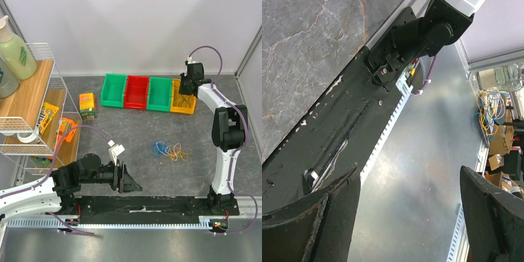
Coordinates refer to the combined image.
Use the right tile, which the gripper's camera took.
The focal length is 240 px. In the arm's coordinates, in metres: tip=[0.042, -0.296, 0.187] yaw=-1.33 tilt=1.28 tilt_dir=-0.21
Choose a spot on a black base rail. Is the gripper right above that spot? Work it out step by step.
Black base rail: at (337, 143)
Spot straight below the gripper: (272, 178)
Offset right in the image ≈ 0.079 m
Offset up in the image ≈ 0.049 m
Image right, in the arm's axes = (cos(yaw), sin(yaw)) = (cos(-1.33), sin(-1.33)) = (0.238, -0.971)
Image up, in the arm's axes = (-sin(yaw), cos(yaw)) = (0.971, 0.238)
Move = offset right × image right + offset up × image up = 0.079 × (0.238, -0.971) + 0.049 × (0.971, 0.238) = (0.066, -0.065) m
Target = tip + move = (0.042, -0.296) + (0.066, -0.065) = (0.108, -0.361) m
Length of the move = √(0.066² + (-0.065)²) = 0.093 m
Lined up (within 0.02 m)? 0.093 ≥ 0.02, so no
